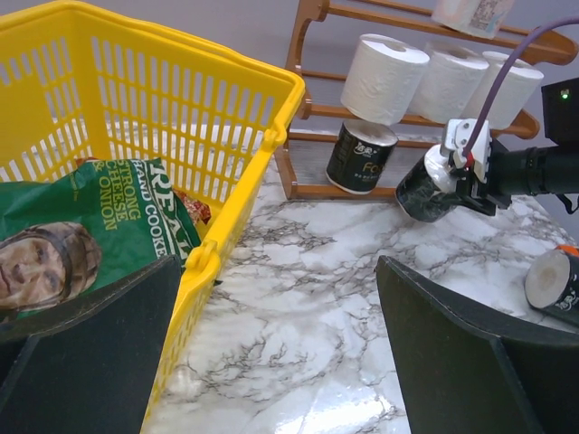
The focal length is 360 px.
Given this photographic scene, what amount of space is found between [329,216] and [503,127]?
1.248 feet

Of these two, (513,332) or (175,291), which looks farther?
(175,291)

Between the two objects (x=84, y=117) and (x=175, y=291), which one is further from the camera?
(x=84, y=117)

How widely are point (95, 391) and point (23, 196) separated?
293 mm

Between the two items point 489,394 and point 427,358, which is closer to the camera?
point 489,394

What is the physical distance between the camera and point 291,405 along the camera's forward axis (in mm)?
401

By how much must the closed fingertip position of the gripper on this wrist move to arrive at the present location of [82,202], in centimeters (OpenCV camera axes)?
(-19.9, -3.7, 19.5)

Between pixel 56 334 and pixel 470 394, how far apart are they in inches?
3.47

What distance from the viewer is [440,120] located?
621 mm

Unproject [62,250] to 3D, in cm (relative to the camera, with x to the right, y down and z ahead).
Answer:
(-21.2, 2.7, 32.5)

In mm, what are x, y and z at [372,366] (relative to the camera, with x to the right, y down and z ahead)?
(104, 187, 455)

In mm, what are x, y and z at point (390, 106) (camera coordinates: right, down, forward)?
(155, -181, 556)

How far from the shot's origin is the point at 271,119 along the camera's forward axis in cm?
45.7

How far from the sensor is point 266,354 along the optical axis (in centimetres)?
43.4

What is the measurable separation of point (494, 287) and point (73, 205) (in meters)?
0.629

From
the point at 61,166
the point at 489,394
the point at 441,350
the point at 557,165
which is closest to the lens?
the point at 489,394

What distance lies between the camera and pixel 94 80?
0.478 metres

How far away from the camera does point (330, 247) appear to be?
579 millimetres

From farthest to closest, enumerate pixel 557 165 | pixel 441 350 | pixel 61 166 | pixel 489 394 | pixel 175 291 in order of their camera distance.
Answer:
pixel 61 166, pixel 557 165, pixel 175 291, pixel 441 350, pixel 489 394

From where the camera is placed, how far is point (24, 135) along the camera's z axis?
1.360 ft

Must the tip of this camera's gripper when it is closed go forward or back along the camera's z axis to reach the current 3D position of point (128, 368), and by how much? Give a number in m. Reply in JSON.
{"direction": "back", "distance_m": 0.044}

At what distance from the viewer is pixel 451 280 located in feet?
1.938

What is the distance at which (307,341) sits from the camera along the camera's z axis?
18.05 inches

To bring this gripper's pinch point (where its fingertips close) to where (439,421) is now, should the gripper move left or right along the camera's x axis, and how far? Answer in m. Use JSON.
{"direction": "right", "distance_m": 0.044}

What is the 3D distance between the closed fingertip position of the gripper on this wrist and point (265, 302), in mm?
349

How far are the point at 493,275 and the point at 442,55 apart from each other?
0.383m

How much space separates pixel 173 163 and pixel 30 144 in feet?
0.582
